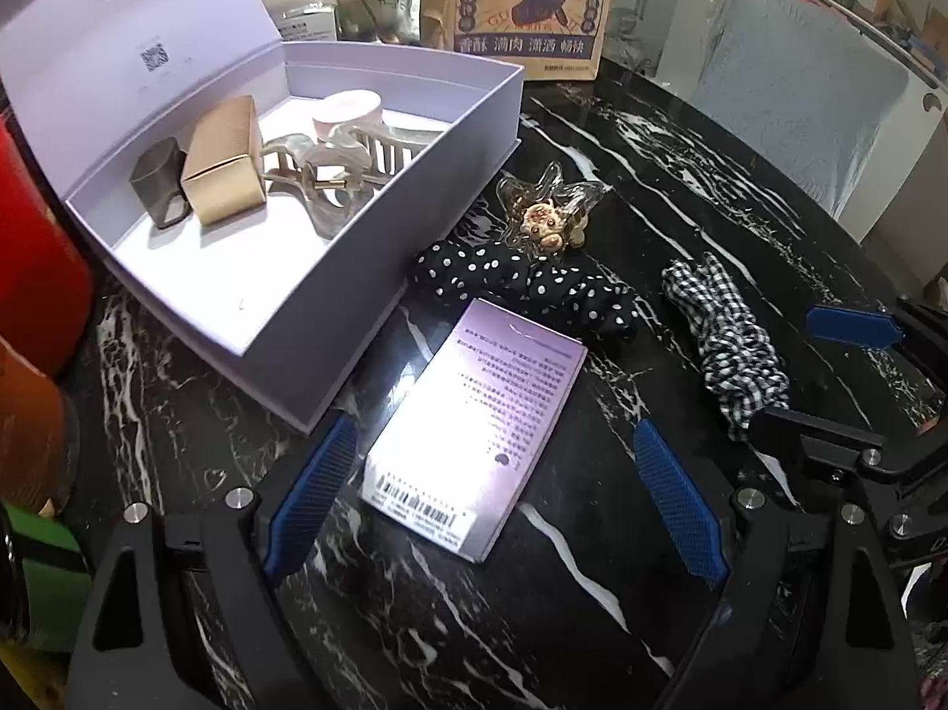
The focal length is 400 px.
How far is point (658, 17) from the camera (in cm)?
158.3
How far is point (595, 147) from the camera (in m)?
0.27
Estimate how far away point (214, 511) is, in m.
0.06
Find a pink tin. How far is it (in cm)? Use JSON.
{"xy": [349, 110], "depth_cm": 23.5}
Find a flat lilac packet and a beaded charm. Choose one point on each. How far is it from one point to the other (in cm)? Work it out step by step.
Flat lilac packet: at (477, 426), depth ~ 13.2 cm
Beaded charm: at (545, 213), depth ~ 17.2 cm
Difference in the image plane ~ 8.6 cm
Depth difference = 17.2 - 13.2 = 4.0 cm
Distance = sqrt(difference in the image plane**2 + depth difference**2) = sqrt(8.6**2 + 4.0**2) = 9.5 cm
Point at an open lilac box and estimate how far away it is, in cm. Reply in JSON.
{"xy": [309, 281], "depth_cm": 11.4}
